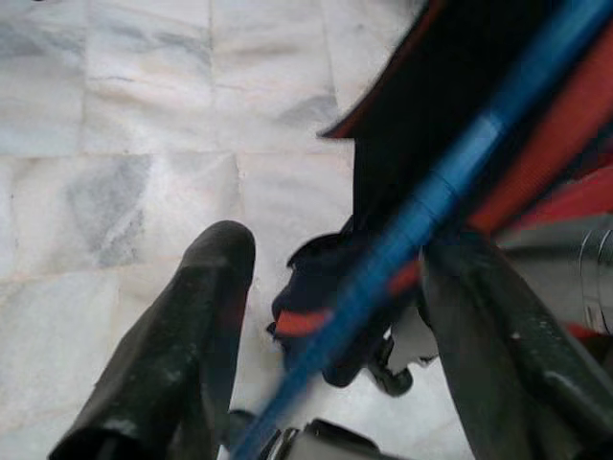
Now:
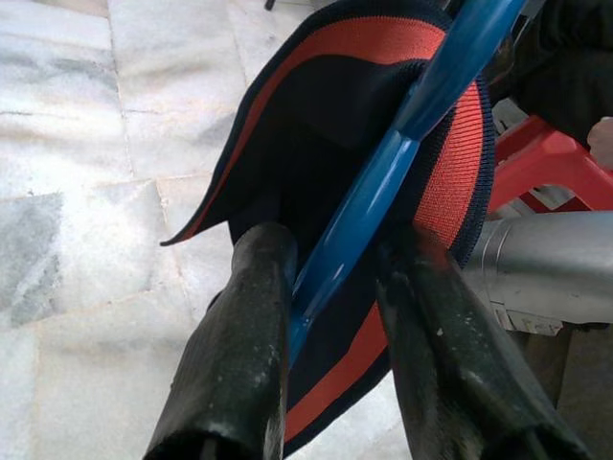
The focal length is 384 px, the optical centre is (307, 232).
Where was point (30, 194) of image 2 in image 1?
[125, 152]
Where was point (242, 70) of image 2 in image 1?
[328, 56]
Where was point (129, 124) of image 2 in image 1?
[218, 97]
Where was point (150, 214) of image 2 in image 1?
[227, 183]
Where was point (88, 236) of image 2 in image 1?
[170, 196]
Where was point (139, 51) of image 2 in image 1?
[233, 30]
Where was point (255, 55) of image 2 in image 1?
[341, 42]
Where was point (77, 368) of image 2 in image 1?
hidden
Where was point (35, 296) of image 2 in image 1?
[121, 244]
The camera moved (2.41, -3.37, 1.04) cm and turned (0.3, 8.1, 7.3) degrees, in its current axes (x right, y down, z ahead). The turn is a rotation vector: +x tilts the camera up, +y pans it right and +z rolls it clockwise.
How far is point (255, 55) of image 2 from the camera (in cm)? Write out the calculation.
Same point in image 1: (341, 42)
Lens distortion: small
Without the rotation = (341, 42) rotated by (-0.3, -8.1, -7.3) degrees = (262, 45)
Shift in y = 45 - 55 = -10 px
Pixels from centre = 45 - 232 = -187 px
Depth = (focal length * move down - pixels from centre * move ahead) / shift = (384 * (-3.37) - (-187) * 1.04) / (-10) = (-1294.08 - (-194.48)) / (-10) = -1099.6 / (-10) = 110.0 cm
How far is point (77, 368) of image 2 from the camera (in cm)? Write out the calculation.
Same point in image 1: hidden, so can't triangulate
Depth ≈ 65.1 cm
